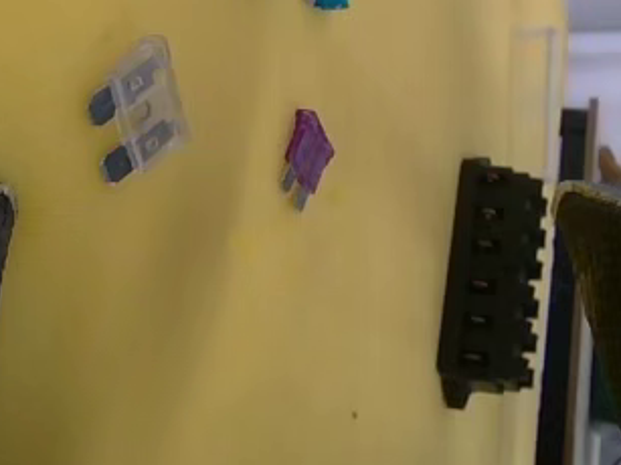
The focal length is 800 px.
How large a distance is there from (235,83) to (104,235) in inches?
2.05

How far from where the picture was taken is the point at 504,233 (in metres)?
0.37

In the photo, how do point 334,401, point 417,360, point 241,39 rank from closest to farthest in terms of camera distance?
point 241,39 → point 334,401 → point 417,360

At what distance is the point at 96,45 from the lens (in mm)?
113

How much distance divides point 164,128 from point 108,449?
2.01 inches

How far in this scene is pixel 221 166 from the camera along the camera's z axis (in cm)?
15.3

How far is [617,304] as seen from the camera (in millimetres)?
93

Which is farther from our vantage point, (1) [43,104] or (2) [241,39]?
(2) [241,39]

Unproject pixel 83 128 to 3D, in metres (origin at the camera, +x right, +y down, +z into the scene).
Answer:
(-0.033, -0.015, 0.112)

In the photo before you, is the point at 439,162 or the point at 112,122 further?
the point at 439,162

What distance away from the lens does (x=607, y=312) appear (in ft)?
0.31

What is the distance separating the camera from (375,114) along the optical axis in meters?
0.24

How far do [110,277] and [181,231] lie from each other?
2.2cm

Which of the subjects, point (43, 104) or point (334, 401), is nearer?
point (43, 104)

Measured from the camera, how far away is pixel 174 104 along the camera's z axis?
0.13 meters

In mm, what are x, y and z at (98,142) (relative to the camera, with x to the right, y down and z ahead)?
(-32, -13, 115)

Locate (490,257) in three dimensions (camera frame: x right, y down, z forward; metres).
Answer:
(0.078, 0.010, 0.363)

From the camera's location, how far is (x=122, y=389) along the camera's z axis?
12.5 cm

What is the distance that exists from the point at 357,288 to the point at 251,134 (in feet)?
0.28

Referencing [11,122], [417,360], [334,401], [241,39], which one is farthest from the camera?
[417,360]

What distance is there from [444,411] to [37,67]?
0.30 metres

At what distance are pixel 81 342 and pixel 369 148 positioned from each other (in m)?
0.14

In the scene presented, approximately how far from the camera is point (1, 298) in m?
0.10
